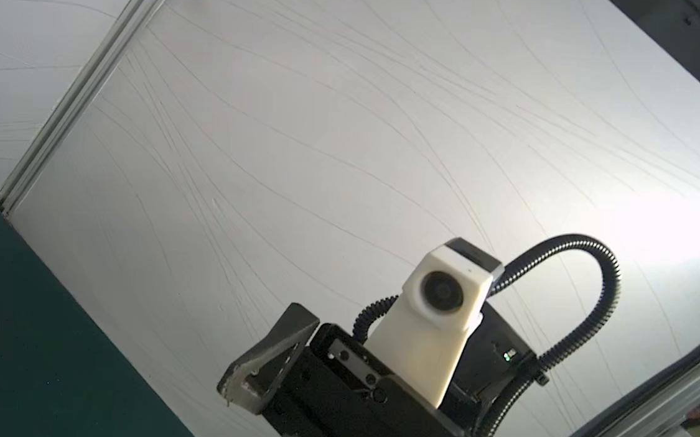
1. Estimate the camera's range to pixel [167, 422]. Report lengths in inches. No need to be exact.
Roughly 27 in.
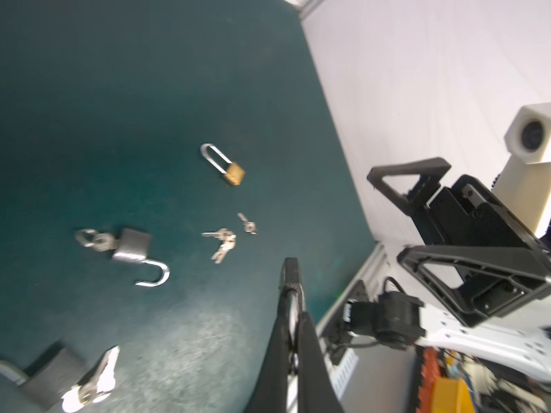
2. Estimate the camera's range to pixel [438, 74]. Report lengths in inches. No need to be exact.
Roughly 21 in.
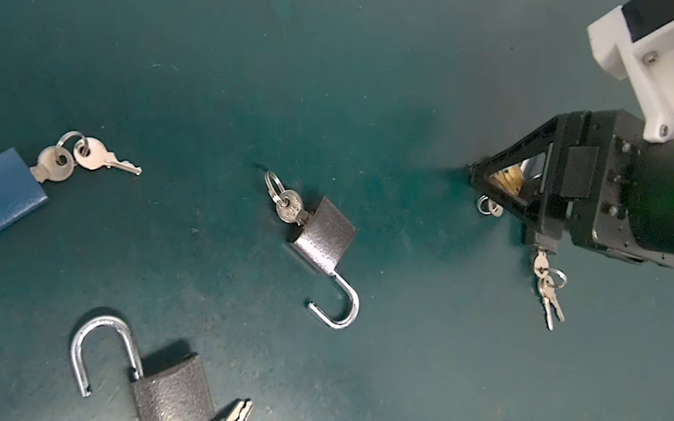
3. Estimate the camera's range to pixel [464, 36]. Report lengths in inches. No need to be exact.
Roughly 14 in.
